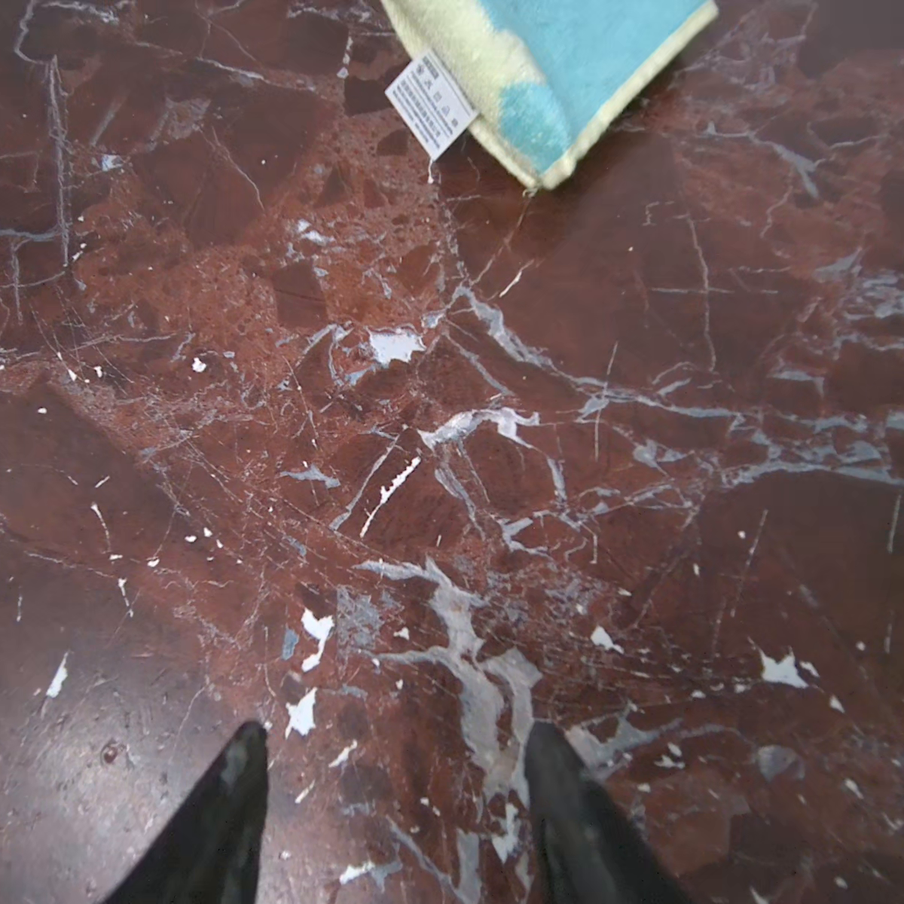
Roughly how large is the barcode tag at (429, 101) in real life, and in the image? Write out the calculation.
Actual size ≈ 3.2 cm
Opposite edges: (406, 68), (455, 137)
Size in pixels = sqrt((455 - 406)^2 + (137 - 68)^2) = 85 px
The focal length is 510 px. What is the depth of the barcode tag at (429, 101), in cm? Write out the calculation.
Depth = focal length * actual size / size in pixels = 510 * 3.2 / 85 = 19.2 cm
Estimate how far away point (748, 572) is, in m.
0.158
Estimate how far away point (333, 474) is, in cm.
18.3
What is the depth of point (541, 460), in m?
0.177
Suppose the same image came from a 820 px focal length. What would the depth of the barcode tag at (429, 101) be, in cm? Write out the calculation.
Depth = focal length * actual size / size in pixels = 820 * 3.2 / 85 = 30.9 cm
